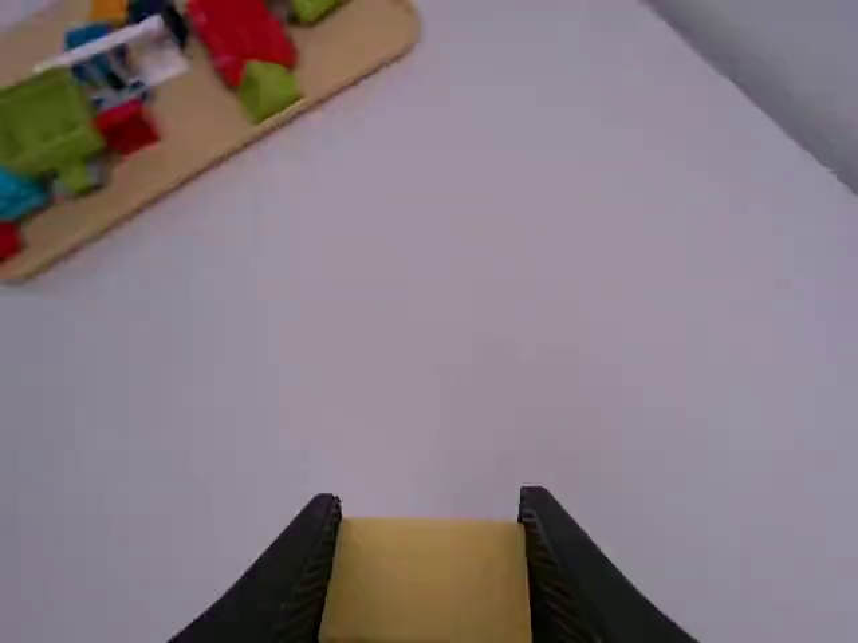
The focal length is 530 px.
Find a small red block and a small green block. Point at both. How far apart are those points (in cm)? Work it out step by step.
Small red block: pixel (128, 127), depth ≈ 37.7 cm
Small green block: pixel (268, 87), depth ≈ 37.4 cm
Gap in the image plane ≈ 10.7 cm
Depth gap = 37.7 - 37.4 = 0.3 cm
Straight-line distance = √(gap in the image plane² + depth gap²) = √(10.7² + 0.3²) = 10.7 cm
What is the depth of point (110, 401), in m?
0.339
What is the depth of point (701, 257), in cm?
34.3
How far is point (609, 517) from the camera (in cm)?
29.8
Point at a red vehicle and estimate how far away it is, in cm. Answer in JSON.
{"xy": [248, 32], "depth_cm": 38.8}
